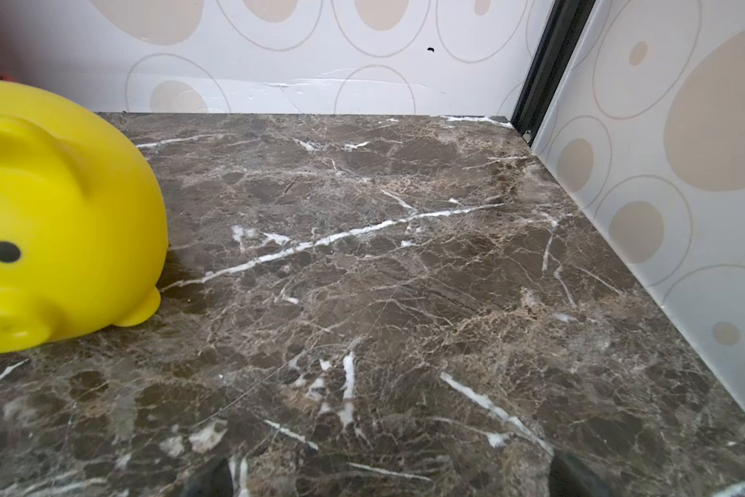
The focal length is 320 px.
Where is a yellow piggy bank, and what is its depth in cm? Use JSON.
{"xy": [50, 221], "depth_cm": 12.3}
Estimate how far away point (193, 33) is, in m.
0.326
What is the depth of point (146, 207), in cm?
15.0
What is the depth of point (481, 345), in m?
0.203
